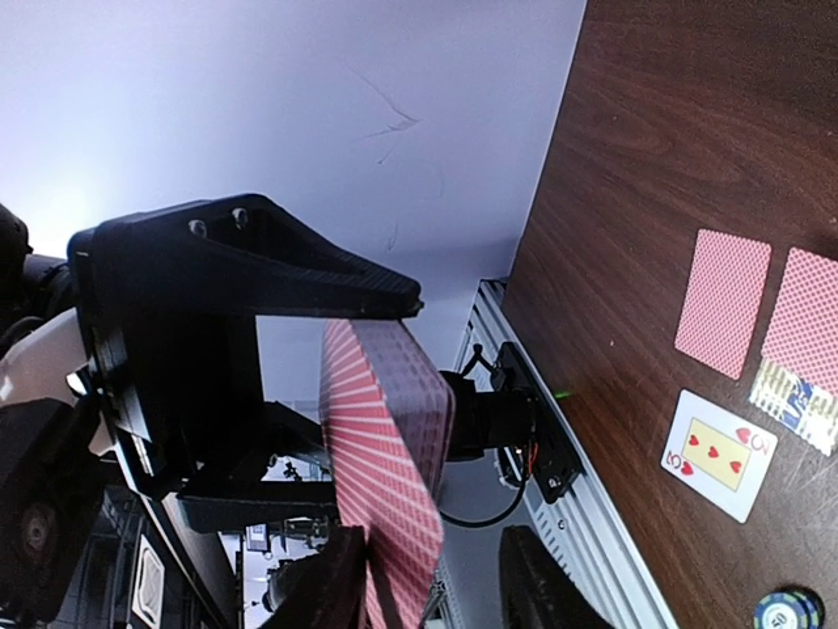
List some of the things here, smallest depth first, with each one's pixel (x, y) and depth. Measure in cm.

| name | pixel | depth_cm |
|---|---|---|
| red patterned card | [386, 412] | 7.8 |
| white playing card | [724, 456] | 23.6 |
| red patterned card | [728, 274] | 24.3 |

